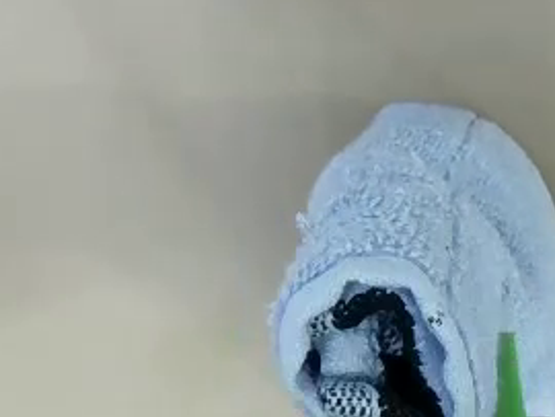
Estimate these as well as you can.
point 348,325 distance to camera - 0.099 m
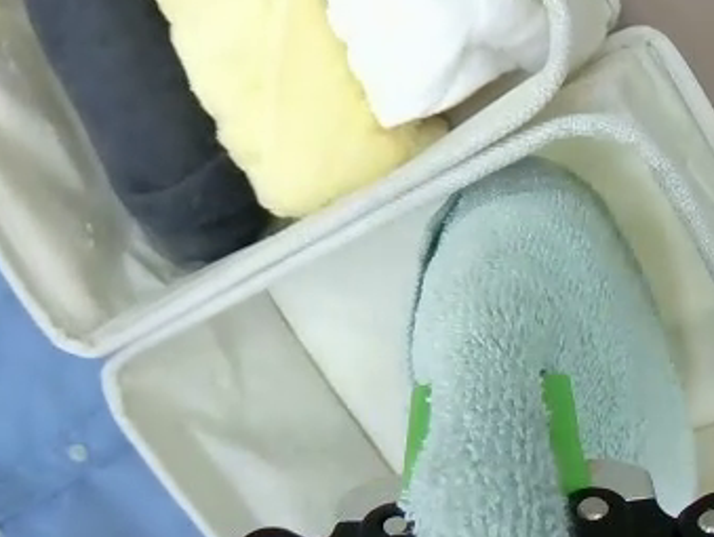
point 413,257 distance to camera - 0.406 m
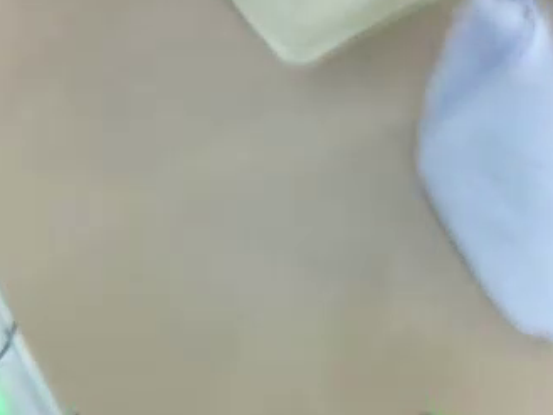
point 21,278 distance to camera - 0.471 m
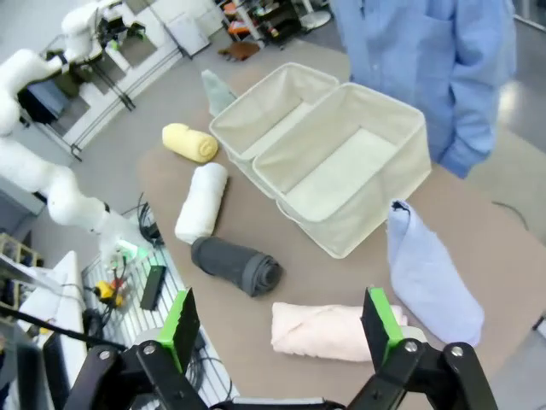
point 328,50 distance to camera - 2.513 m
